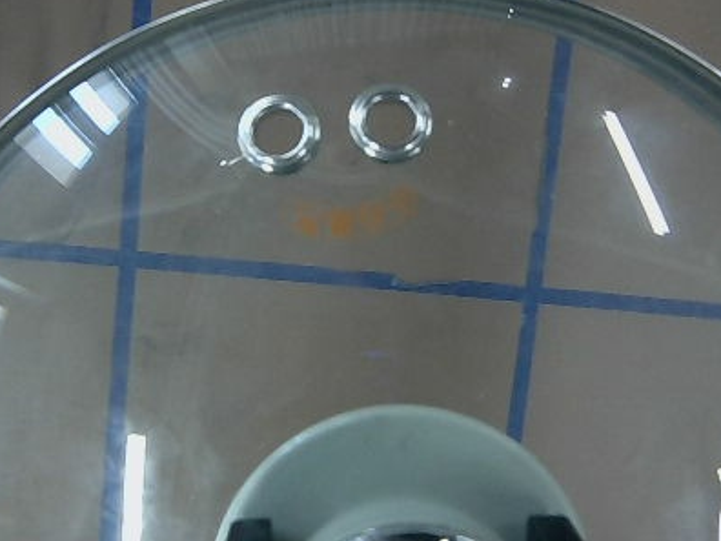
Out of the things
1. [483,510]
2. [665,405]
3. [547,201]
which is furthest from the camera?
[665,405]

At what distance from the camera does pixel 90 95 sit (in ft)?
0.615

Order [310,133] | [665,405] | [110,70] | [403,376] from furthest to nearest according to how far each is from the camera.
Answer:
[403,376] > [665,405] > [310,133] > [110,70]

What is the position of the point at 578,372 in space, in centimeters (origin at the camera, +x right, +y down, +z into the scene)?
(12.7, 6.0, 49.7)

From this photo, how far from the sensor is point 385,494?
0.477 feet

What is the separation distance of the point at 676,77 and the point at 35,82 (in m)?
0.371

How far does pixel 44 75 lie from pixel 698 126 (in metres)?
0.370

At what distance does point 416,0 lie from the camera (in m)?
0.185

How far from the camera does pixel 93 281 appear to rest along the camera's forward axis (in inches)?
15.41

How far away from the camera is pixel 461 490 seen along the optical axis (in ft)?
0.482

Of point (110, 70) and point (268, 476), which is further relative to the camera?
point (110, 70)

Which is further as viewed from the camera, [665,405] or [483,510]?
[665,405]

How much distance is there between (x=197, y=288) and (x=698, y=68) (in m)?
0.299

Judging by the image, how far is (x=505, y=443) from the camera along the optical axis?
5.97 inches

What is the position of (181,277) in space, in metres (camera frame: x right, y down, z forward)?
(-0.091, 0.004, 0.424)

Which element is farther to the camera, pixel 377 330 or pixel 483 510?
pixel 377 330

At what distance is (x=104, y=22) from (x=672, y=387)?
36.4 cm

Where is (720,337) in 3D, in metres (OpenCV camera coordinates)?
(0.189, 0.035, 0.449)

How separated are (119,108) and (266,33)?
0.125ft

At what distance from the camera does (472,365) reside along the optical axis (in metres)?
0.498

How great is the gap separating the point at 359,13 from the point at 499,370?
13.51 inches

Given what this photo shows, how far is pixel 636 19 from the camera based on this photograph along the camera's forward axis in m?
0.478

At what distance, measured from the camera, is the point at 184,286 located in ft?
1.397
